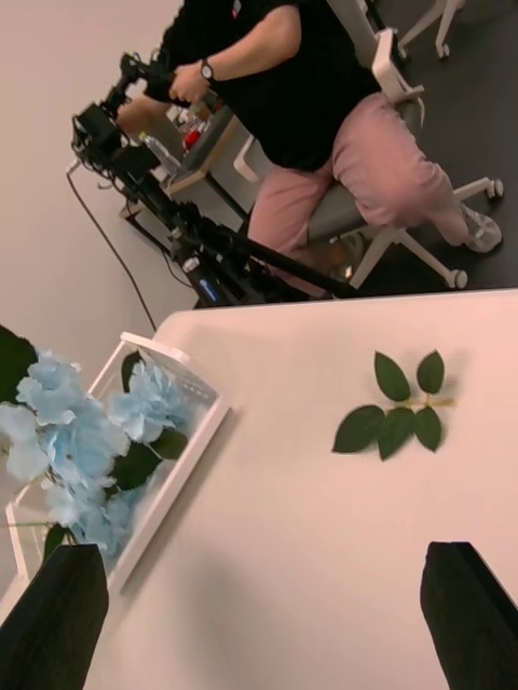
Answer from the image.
Q1. Give an estimate of the distance between pixel 480,461 and pixel 425,203. Report lengths in meters. Tell me briefly.
A1. I'd say 0.98 metres.

Q2. How do pixel 51,342 and pixel 480,461 compare, which is closer to the camera? Tell me briefly.
A2. Closer: pixel 480,461

Q3. Depth to pixel 349,119, please. Report lengths in meters. Tell me briefly.
A3. Close to 1.23 metres.

Q4. Check which of pixel 283,569 and pixel 403,29 is farther from the camera. Tell me briefly.
A4. Looks like pixel 403,29.

Q5. Distance of pixel 309,175 from the lens? Report lengths in meters. Tell me briefly.
A5. Maybe 1.40 metres.

Q6. distance from camera to pixel 425,203? Report lengths in meters. Tell me briefly.
A6. Roughly 1.16 metres from the viewpoint.

